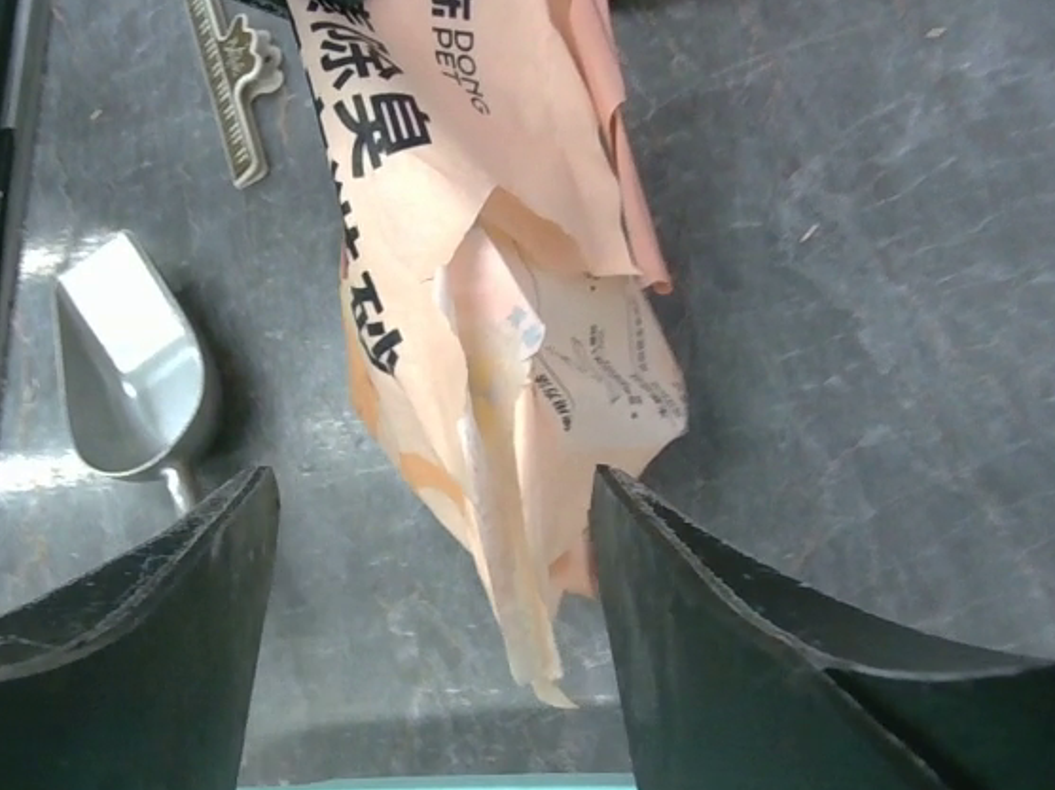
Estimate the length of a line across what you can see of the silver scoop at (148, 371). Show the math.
Real span ~ 7.2 cm
Opposite edges: (62, 385), (207, 363)
Span in pixels = sqrt((207 - 62)**2 + (385 - 363)**2) = 147 px
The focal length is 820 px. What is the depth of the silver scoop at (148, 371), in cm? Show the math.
Depth = focal length * real span / span in pixels = 820 * 7.2 / 147 = 40.2 cm
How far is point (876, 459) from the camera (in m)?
0.32
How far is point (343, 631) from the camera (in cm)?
36.8
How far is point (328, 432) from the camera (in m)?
0.40
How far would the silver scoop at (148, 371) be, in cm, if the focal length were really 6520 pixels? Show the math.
Depth = focal length * real span / span in pixels = 6520 * 7.2 / 147 = 319.3 cm
